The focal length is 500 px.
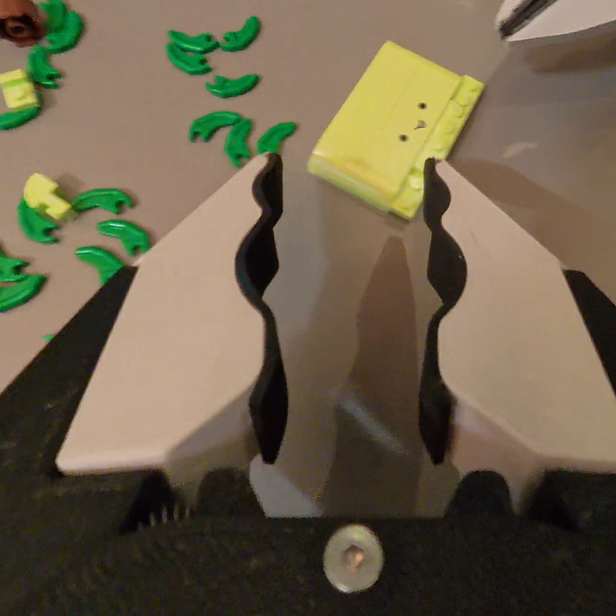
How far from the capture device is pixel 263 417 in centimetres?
7.7

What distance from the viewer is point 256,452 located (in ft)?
0.264

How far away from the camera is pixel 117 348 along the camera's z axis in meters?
0.084

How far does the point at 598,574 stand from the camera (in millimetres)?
52

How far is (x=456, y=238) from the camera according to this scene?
99 mm

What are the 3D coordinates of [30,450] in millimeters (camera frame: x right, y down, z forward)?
(-34, 16, 72)

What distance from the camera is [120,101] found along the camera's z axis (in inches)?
7.03

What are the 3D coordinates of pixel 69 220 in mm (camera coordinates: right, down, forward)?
(-76, -31, 170)

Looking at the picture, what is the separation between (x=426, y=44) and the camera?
18.3 cm

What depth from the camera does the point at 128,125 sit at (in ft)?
0.580

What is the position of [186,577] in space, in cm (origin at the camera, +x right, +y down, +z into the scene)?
(-1.1, 2.5, 5.6)

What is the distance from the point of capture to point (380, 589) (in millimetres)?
54
